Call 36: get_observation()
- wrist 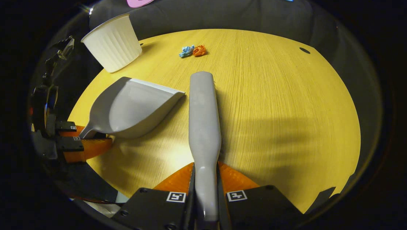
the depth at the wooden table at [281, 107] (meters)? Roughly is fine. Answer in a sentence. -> Measured from the camera, the wooden table at [281, 107] is 0.18 m away.
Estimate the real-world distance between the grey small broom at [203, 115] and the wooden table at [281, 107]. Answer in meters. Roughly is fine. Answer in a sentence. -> Measured point to point, the grey small broom at [203, 115] and the wooden table at [281, 107] are 0.15 m apart.
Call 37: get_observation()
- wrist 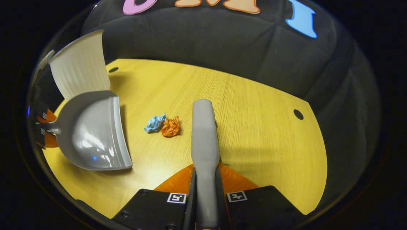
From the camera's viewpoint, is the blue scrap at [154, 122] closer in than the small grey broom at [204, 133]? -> No.
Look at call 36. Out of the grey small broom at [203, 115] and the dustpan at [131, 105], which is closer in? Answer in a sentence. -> Of the dustpan at [131, 105] and the grey small broom at [203, 115], the one nearer the lens is the grey small broom.
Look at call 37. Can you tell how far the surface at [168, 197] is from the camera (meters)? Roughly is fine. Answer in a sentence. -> The z-distance from the camera to the surface at [168, 197] is 0.06 m.
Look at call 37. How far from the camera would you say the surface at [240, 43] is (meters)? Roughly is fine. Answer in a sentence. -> The estimated depth of the surface at [240, 43] from the camera is 0.38 m.
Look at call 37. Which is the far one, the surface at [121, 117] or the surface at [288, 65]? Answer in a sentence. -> Checking the surface at [121, 117] against the surface at [288, 65], the farther from the camera turns out to be the surface at [288, 65].
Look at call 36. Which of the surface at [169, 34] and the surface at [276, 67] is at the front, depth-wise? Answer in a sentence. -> In the comparison between the surface at [169, 34] and the surface at [276, 67], the closer to the camera is the surface at [276, 67].
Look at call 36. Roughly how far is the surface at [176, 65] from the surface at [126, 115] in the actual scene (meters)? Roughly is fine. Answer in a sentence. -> The surface at [176, 65] and the surface at [126, 115] sit about 0.20 m from each other.
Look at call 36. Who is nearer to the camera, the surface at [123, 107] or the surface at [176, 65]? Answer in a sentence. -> Out of the surface at [123, 107] and the surface at [176, 65], closest to the camera is the surface at [123, 107].
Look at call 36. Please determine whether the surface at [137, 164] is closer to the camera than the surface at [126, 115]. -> Yes.
